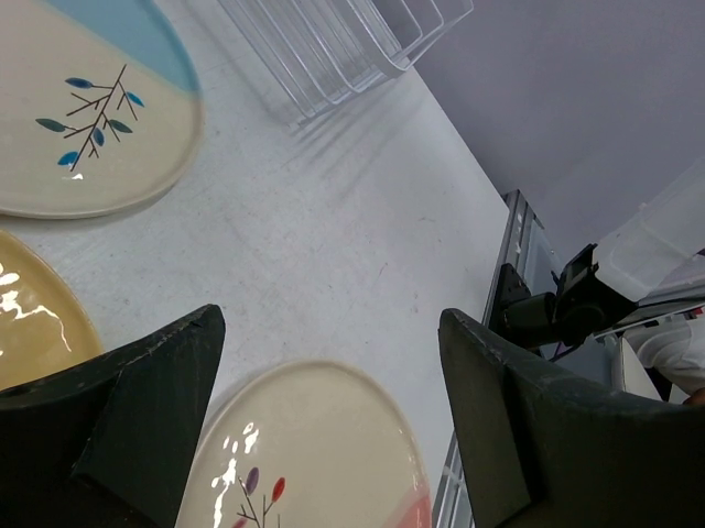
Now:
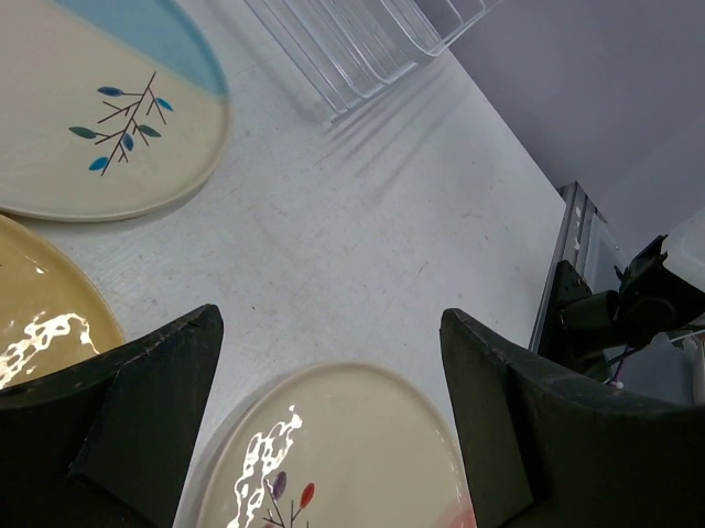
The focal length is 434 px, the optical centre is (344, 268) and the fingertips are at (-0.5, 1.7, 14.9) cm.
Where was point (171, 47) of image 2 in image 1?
[141, 40]
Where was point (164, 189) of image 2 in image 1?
[137, 187]
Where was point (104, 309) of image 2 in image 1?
[77, 309]
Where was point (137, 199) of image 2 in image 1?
[108, 197]
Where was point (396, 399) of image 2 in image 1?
[358, 395]
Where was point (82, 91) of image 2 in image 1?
[49, 81]
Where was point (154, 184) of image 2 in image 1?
[126, 181]
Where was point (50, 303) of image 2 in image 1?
[21, 302]
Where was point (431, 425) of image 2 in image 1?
[390, 419]
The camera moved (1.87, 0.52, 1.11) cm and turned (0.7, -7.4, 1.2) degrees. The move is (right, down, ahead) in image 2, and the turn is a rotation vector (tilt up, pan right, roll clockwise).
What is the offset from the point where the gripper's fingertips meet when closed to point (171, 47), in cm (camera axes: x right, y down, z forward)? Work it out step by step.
In image 1: (141, 40)
Lens distortion: small
With the camera's turn undone = (141, 40) rotated by (-0.7, 7.4, -1.2) degrees = (202, 61)
Parallax in x = 202 - 171 = 31 px
Pixels from centre = 202 - 344 = -142 px
Depth = (focal length * move right - pixels from centre * move ahead) / parallax = (434 * 1.87 - (-142) * 1.11) / 31 = (811.58 - (-157.62)) / 31 = 969.2 / 31 = 31.3 cm
Right of the camera ~ -12.6 cm
Down from the camera ~ -16.1 cm
From the fingertips = (right, down, depth) - fingertips = (-12.6, -16.1, 31.3) - (-0.5, 1.7, 14.9) = (-12.1, -17.8, 16.4) cm
Would the fingertips close on that exact spot? no
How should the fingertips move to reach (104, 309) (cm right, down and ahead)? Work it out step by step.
In image 1: (77, 309)
Lens distortion: small
With the camera's turn undone = (77, 309) rotated by (-0.7, 7.4, -1.2) degrees = (150, 316)
Parallax in x = 150 - 104 = 46 px
Pixels from centre = 150 - 344 = -194 px
Depth = (focal length * move right - pixels from centre * move ahead) / parallax = (434 * 1.87 - (-194) * 1.11) / 46 = (811.58 - (-215.34)) / 46 = 1026.92 / 46 = 22.3 cm
Right of the camera = (x - centre x) * depth / focal length = (104 - 344) * 22.3 / 434 = -12.3 cm
Down from the camera = (y - centre y) * depth / focal length = (309 - 268) * 22.3 / 434 = 2.1 cm
From the fingertips = (right, down, depth) - fingertips = (-12.3, 2.1, 22.3) - (-0.5, 1.7, 14.9) = (-11.8, 0.4, 7.4) cm
Would the fingertips close on that exact spot? no
